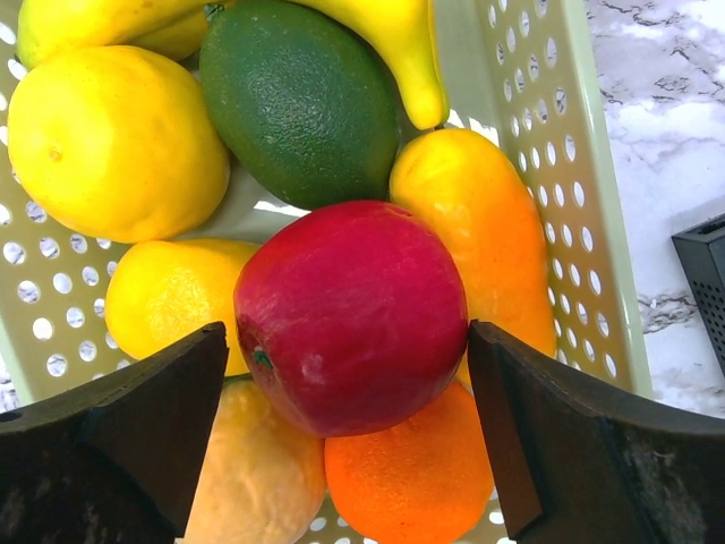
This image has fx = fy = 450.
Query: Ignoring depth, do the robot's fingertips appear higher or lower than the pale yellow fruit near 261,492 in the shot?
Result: higher
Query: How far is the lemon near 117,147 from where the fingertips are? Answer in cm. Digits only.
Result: 10.0
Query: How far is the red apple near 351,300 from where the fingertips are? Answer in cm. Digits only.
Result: 3.3
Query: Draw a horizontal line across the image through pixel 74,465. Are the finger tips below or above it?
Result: above
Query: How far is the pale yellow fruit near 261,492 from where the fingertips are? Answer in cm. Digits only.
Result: 7.4
